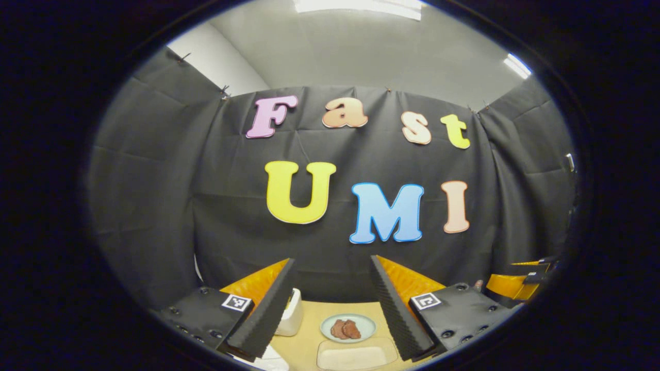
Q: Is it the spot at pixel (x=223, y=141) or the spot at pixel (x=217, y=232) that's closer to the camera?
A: spot at pixel (x=217, y=232)
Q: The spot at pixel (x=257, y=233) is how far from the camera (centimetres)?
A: 76.5
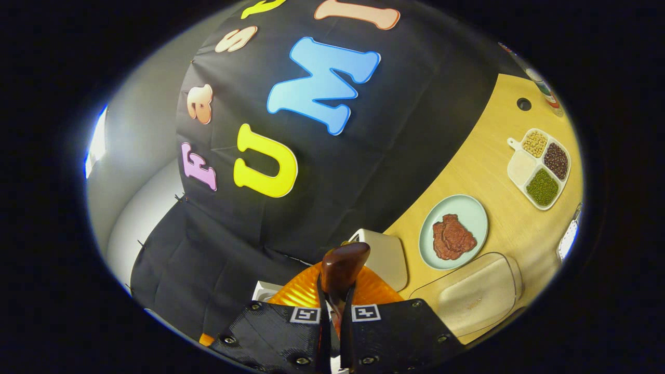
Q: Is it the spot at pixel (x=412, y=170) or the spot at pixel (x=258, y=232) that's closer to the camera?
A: spot at pixel (x=412, y=170)
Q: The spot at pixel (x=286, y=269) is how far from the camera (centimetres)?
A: 79.1
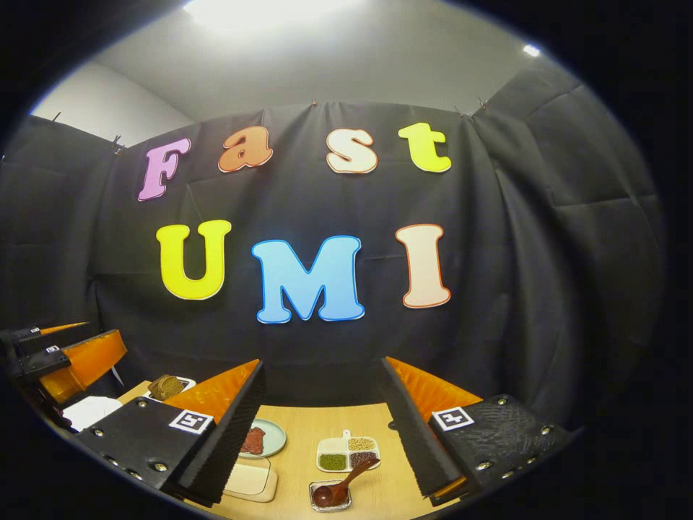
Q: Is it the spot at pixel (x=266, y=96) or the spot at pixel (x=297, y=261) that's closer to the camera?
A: spot at pixel (x=297, y=261)
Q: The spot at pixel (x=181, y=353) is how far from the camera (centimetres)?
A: 64.4
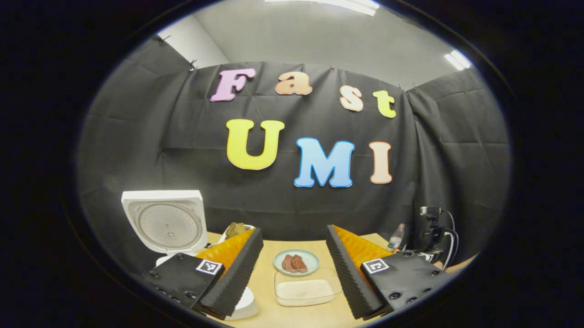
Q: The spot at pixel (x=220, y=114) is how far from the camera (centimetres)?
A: 82.9
